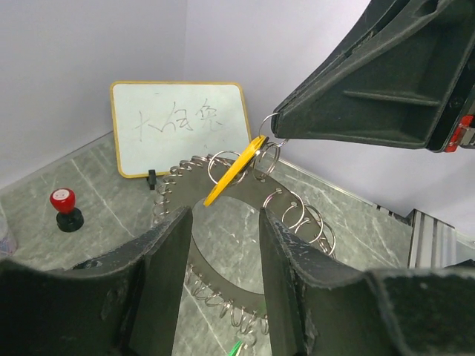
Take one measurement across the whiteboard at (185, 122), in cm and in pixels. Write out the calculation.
Physical size: about 29.8 cm
Opposite edges: (113, 131), (245, 116)
Apparent size = sqrt((245 - 113)^2 + (131 - 116)^2) = 133 px
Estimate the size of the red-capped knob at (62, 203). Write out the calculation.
Physical size: about 4.1 cm
Opposite edges: (62, 188), (62, 213)
Apparent size = 213 - 188 = 25 px
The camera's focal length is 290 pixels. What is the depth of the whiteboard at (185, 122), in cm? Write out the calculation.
Distance = focal length * physical size / apparent size = 290 * 29.8 / 133 = 65.0 cm
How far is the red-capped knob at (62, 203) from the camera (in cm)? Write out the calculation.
Distance = focal length * physical size / apparent size = 290 * 4.1 / 25 = 47.6 cm
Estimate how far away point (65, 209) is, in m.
0.467
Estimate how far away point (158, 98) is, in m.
0.638
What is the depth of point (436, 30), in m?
0.133
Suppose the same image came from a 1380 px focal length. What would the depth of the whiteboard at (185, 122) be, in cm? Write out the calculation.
Distance = focal length * physical size / apparent size = 1380 * 29.8 / 133 = 309.2 cm
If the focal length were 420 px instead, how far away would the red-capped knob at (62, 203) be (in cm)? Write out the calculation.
Distance = focal length * physical size / apparent size = 420 * 4.1 / 25 = 68.9 cm
